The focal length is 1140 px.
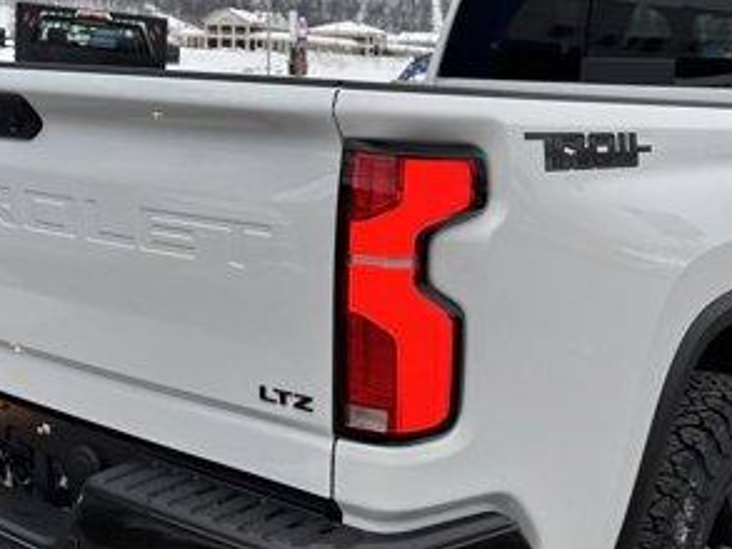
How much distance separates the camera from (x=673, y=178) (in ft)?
6.83

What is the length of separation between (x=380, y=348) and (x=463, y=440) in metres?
0.20

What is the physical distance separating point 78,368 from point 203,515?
52 centimetres

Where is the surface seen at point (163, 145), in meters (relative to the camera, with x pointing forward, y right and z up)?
(1.99, -0.34, 0.22)

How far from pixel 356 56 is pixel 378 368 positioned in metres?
73.2

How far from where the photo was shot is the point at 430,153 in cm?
169

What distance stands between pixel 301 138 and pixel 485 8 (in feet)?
8.09

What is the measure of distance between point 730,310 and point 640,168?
1.48ft

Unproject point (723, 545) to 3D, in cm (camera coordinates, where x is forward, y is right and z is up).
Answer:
(246, 79, -60)

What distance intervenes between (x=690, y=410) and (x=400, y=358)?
88cm

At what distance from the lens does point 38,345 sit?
2.30 metres

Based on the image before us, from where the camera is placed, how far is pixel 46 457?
7.65 feet

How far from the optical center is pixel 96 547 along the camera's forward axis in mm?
1975

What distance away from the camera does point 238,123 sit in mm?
1856

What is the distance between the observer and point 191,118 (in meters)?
1.93

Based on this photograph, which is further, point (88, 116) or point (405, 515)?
point (88, 116)

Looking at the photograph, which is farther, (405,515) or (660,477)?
(660,477)

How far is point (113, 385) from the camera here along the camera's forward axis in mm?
2157

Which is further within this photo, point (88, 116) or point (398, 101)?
point (88, 116)

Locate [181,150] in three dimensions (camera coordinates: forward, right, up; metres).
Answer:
(1.96, -0.31, 0.21)

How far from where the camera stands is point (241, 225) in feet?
6.12
